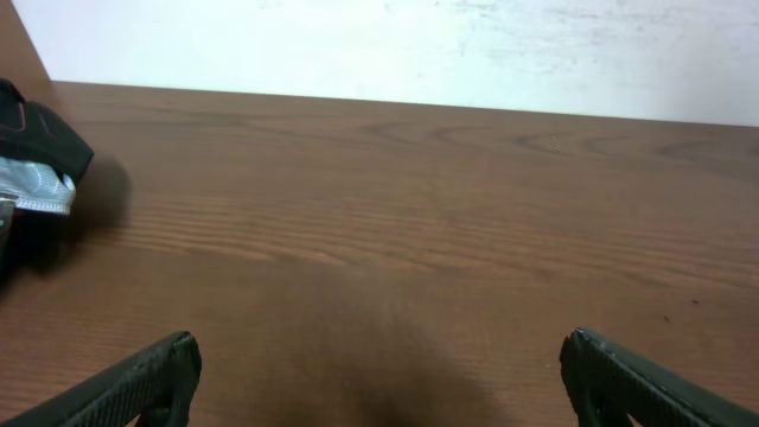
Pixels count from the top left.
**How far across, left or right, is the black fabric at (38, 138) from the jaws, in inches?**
10.1 inches to the left

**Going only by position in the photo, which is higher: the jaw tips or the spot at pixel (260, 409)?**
the jaw tips

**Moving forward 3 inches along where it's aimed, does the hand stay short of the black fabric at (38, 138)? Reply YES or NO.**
YES

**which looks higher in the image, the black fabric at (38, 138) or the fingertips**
the black fabric at (38, 138)

